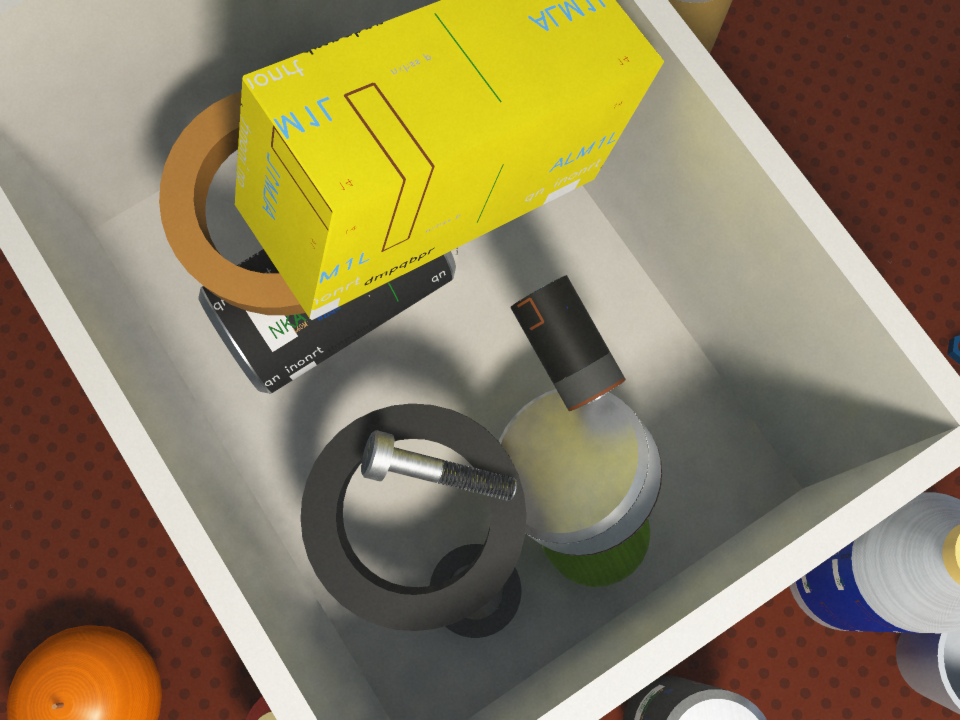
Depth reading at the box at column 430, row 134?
42.3 cm.

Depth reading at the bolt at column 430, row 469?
51.2 cm.

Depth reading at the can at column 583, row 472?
55.3 cm.

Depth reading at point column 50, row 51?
52.0 cm.

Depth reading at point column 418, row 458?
51.1 cm.

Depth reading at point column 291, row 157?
40.9 cm.

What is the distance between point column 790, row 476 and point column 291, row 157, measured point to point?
38.2 cm.

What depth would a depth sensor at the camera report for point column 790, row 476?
65.2 cm.

